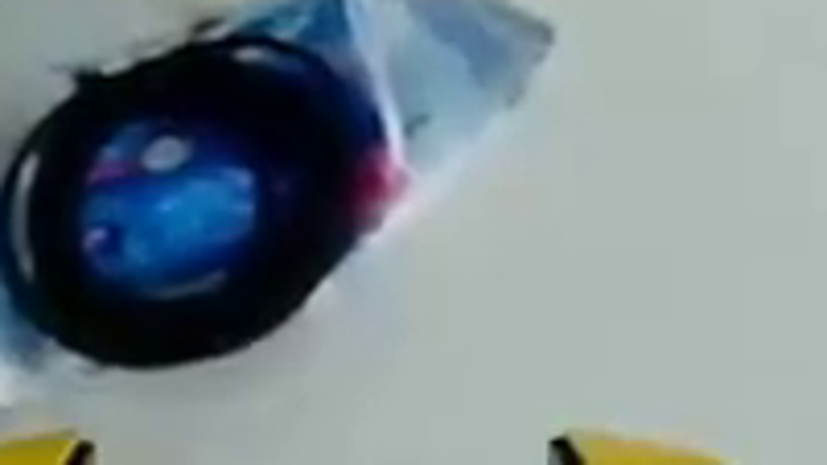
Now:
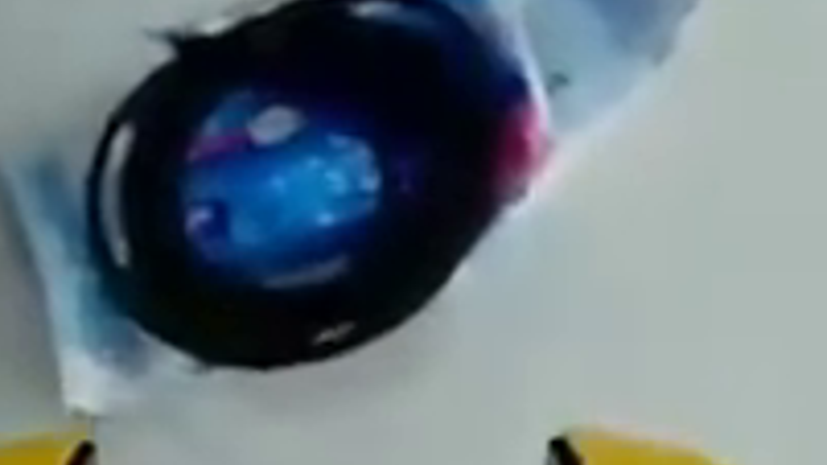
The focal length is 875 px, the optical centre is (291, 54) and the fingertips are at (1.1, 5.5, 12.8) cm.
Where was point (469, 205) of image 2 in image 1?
[331, 231]
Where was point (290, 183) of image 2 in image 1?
[176, 206]
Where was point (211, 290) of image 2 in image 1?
[106, 301]
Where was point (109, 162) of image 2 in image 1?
[18, 184]
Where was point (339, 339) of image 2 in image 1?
[215, 346]
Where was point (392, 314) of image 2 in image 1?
[260, 326]
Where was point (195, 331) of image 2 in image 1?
[90, 336]
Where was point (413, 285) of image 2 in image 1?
[279, 301]
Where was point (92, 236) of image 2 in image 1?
[2, 249]
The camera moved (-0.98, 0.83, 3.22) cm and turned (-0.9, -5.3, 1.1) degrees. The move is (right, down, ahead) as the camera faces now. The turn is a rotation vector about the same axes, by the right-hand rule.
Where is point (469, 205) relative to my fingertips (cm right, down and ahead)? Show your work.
In image 1: (331, 231)
Lens distortion: too large to triangulate
Depth by eye ≈ 21.6 cm
Right of the camera = (x - centre x) × depth / focal length = (469 - 291) × 21.6 / 875 = 4.4 cm
Down from the camera = (y - centre y) × depth / focal length = (205 - 54) × 21.6 / 875 = 3.7 cm
Offset = (right, down, depth) - fingertips = (4.4, 3.7, 21.6) - (1.1, 5.5, 12.8) = (3.3, -1.8, 8.8) cm
Between the fingers? no
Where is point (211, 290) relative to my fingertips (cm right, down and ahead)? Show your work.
In image 1: (106, 301)
Lens distortion: too large to triangulate
Depth by eye ≈ 21.7 cm
Right of the camera = (x - centre x) × depth / focal length = (211 - 291) × 21.7 / 875 = -2.0 cm
Down from the camera = (y - centre y) × depth / focal length = (290 - 54) × 21.7 / 875 = 5.9 cm
Offset = (right, down, depth) - fingertips = (-2.0, 5.9, 21.7) - (1.1, 5.5, 12.8) = (-3.1, 0.4, 8.9) cm
Between the fingers? no
